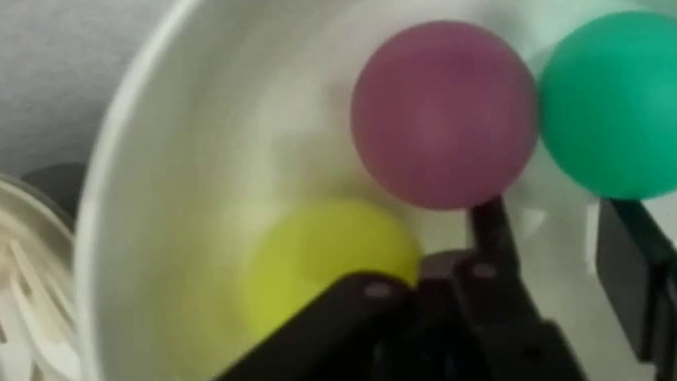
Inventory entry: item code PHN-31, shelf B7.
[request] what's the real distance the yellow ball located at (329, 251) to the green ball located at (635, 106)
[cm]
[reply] 6.9
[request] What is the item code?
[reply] PHN-31.
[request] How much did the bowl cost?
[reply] I can't tell the bowl's price from the photo.
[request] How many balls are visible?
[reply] Three balls.
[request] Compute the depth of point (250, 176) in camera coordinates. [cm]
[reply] 16.9
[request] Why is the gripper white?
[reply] The gripper isn't white; it's black.
